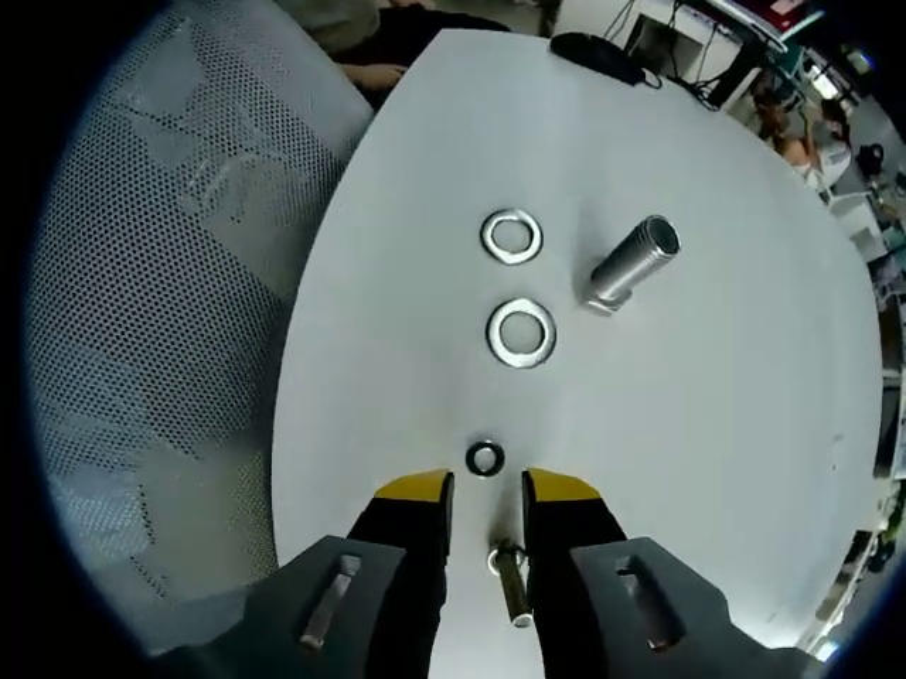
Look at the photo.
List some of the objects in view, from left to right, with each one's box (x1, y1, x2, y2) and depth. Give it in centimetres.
1. silver metal washer: [481, 208, 542, 266], 16.4 cm
2. silver metal washer: [487, 298, 556, 368], 15.5 cm
3. silver metal bolt: [585, 215, 681, 315], 9.3 cm

